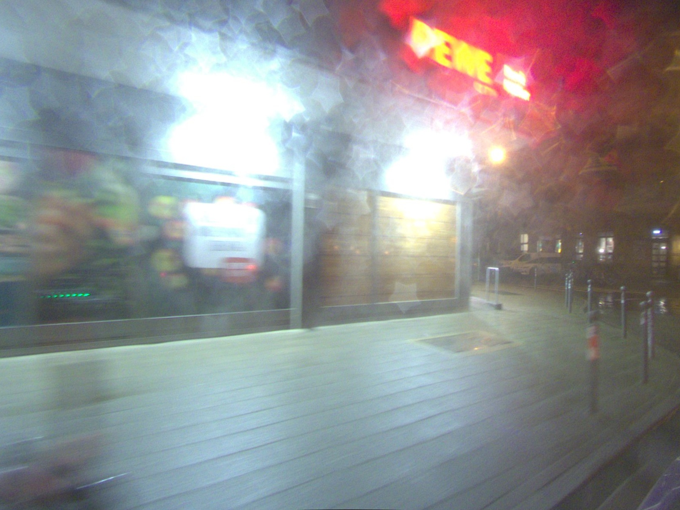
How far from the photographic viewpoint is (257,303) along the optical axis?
679 cm

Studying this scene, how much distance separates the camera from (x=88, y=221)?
18.1ft

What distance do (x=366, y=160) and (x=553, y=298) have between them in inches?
341

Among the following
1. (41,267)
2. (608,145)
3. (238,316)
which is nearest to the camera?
(41,267)

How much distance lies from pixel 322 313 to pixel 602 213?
33.2 m

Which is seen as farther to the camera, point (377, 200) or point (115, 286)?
point (377, 200)

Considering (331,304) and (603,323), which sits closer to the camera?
(331,304)

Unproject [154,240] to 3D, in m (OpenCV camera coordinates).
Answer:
(-2.60, -0.19, 5.99)

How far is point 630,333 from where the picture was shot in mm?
7552

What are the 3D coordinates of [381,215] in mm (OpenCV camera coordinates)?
(826, -744, 8238)

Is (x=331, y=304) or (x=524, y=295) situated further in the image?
(x=524, y=295)

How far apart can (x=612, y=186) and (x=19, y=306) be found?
30793 mm

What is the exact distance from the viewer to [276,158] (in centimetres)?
696

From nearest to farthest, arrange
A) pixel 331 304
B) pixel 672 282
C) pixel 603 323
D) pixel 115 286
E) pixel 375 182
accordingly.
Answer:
pixel 115 286
pixel 331 304
pixel 375 182
pixel 603 323
pixel 672 282

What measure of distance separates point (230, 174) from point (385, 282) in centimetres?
359

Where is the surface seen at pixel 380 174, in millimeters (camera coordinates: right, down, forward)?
(788, -1515, 8145)

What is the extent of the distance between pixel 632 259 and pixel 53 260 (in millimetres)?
34873

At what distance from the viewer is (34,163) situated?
5.19 m

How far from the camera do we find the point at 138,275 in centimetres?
585

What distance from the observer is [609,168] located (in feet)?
104

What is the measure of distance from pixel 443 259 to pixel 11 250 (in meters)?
7.40

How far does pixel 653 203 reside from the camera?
28504 mm

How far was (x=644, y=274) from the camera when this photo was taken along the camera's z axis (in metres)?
29.5
